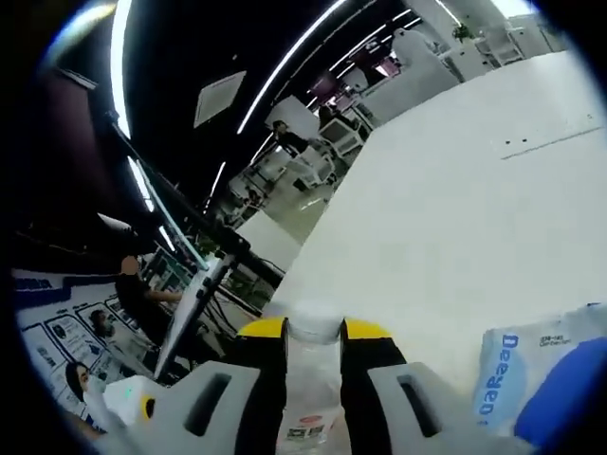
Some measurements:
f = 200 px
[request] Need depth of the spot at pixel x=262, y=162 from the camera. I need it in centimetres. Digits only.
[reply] 509.5
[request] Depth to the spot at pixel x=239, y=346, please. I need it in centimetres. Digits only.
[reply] 7.3
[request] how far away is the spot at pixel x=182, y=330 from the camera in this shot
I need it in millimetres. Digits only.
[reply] 242
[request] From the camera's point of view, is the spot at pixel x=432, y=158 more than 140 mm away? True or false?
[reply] true
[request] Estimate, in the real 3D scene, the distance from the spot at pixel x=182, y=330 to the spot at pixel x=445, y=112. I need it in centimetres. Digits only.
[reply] 79.1
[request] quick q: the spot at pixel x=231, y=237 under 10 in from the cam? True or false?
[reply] false
